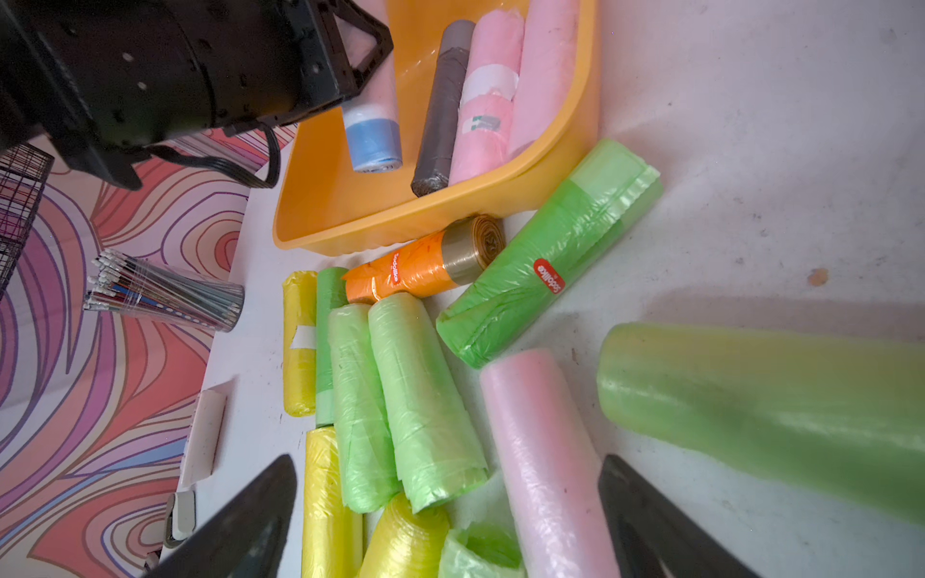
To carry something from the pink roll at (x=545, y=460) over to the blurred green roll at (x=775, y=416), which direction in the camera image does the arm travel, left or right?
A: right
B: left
A
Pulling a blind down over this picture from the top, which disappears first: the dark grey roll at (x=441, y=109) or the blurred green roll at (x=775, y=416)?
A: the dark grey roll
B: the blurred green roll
A
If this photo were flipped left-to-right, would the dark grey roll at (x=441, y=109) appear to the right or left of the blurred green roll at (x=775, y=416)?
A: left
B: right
B
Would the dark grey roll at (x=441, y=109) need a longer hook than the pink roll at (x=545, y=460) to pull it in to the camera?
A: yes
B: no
A
